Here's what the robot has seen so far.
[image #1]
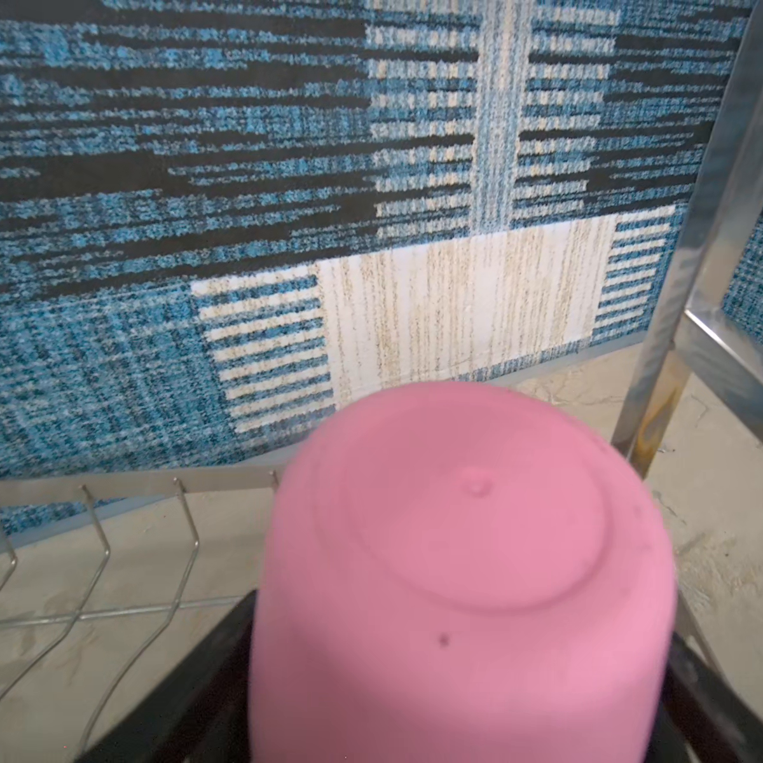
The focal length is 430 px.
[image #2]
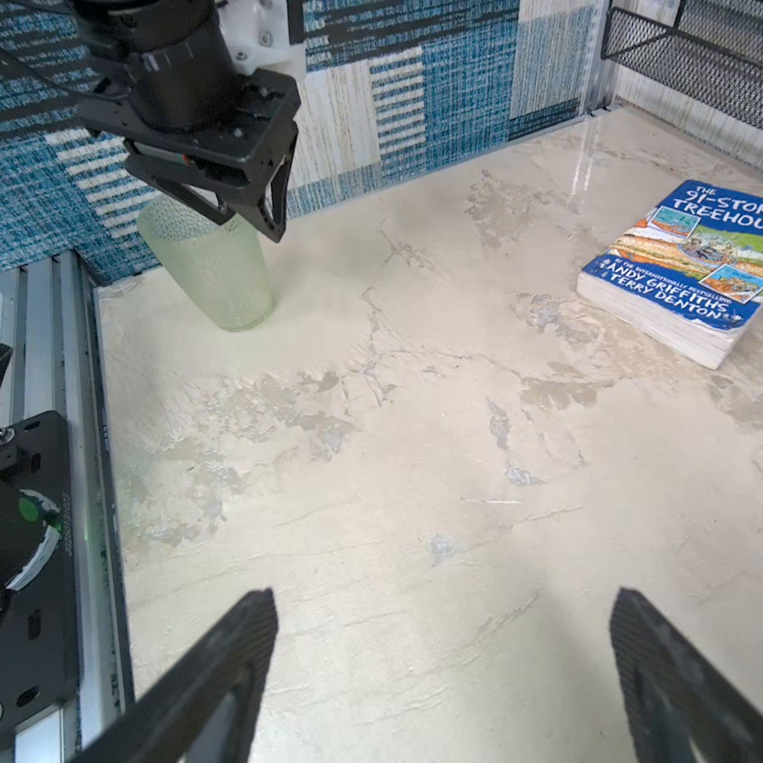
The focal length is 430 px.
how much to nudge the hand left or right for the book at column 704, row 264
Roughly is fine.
Best guess: 0.23 metres right.
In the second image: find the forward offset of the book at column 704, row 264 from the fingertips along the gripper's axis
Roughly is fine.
Approx. 0.31 metres.
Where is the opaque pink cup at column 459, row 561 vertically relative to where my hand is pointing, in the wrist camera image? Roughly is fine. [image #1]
Approximately 0.04 metres up.
